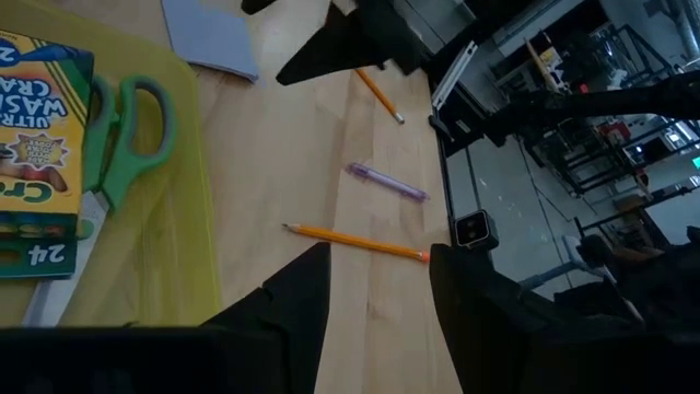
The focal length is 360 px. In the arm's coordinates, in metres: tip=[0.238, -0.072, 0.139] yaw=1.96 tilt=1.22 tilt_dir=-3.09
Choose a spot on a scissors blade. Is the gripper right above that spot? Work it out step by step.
Scissors blade: at (55, 291)
Where the gripper would land: (179, 375)
Gap right in the image ≈ -0.073 m
Gap up in the image ≈ 0.023 m
Image right, in the arm's axes = (cos(yaw), sin(yaw)) = (cos(1.96), sin(1.96)) = (-0.379, 0.925)
Image up, in the arm's axes = (-sin(yaw), cos(yaw)) = (-0.925, -0.379)
Move = gap right · image right + gap up · image up = -0.073 · (-0.379, 0.925) + 0.023 · (-0.925, -0.379) = (0.006, -0.076) m
New position = tip + move = (0.238, -0.072) + (0.006, -0.076) = (0.244, -0.148) m
Distance to move = √(0.006² + (-0.076)²) = 0.076 m
Lined up (within 0.02 m)? 0.076 ≥ 0.02, so no
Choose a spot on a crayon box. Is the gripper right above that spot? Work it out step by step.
Crayon box: at (45, 67)
Where the gripper would land: (179, 375)
Gap right in the image ≈ -0.128 m
Gap up in the image ≈ 0.109 m
Image right, in the arm's axes = (cos(yaw), sin(yaw)) = (cos(1.96), sin(1.96)) = (-0.379, 0.925)
Image up, in the arm's axes = (-sin(yaw), cos(yaw)) = (-0.925, -0.379)
Move = gap right · image right + gap up · image up = -0.128 · (-0.379, 0.925) + 0.109 · (-0.925, -0.379) = (-0.052, -0.160) m
New position = tip + move = (0.238, -0.072) + (-0.052, -0.160) = (0.186, -0.232) m
Distance to move = √((-0.052)² + (-0.160)²) = 0.168 m
Lined up (within 0.02 m)? 0.168 ≥ 0.02, so no
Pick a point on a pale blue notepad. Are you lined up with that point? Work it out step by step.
Pale blue notepad: at (210, 39)
Where the gripper would land: (179, 375)
Gap right in the image ≈ -0.075 m, ignoring height (the point only appears right of the landing spot because of the viewpoint)
Gap up in the image ≈ 0.276 m
Image right, in the arm's axes = (cos(yaw), sin(yaw)) = (cos(1.96), sin(1.96)) = (-0.379, 0.925)
Image up, in the arm's axes = (-sin(yaw), cos(yaw)) = (-0.925, -0.379)
Move = gap right · image right + gap up · image up = -0.075 · (-0.379, 0.925) + 0.276 · (-0.925, -0.379) = (-0.227, -0.174) m
New position = tip + move = (0.238, -0.072) + (-0.227, -0.174) = (0.011, -0.246) m
Distance to move = √((-0.227)² + (-0.174)²) = 0.286 m
Lined up (within 0.02 m)? 0.286 ≥ 0.02, so no
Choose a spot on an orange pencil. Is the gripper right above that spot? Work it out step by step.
Orange pencil: at (319, 233)
Where the gripper would land: (179, 375)
Gap right in the image ≈ 0.077 m
Gap up in the image ≈ 0.130 m
Image right, in the arm's axes = (cos(yaw), sin(yaw)) = (cos(1.96), sin(1.96)) = (-0.379, 0.925)
Image up, in the arm's axes = (-sin(yaw), cos(yaw)) = (-0.925, -0.379)
Move = gap right · image right + gap up · image up = 0.077 · (-0.379, 0.925) + 0.130 · (-0.925, -0.379) = (-0.149, 0.022) m
New position = tip + move = (0.238, -0.072) + (-0.149, 0.022) = (0.089, -0.050) m
Distance to move = √((-0.149)² + 0.022²) = 0.151 m
Lined up (within 0.02 m)? 0.151 ≥ 0.02, so no
